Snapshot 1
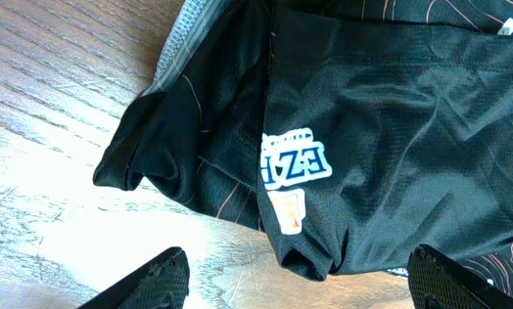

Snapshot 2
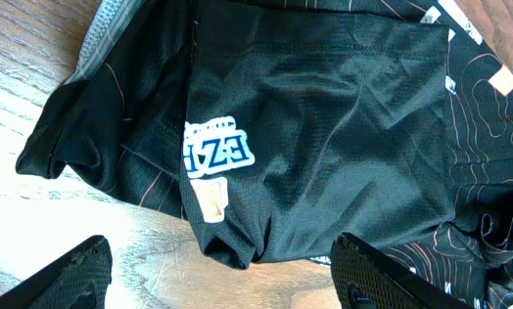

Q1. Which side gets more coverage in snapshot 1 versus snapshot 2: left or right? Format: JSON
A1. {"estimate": "left"}

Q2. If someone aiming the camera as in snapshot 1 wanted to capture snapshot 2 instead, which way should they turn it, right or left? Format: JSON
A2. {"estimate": "right"}

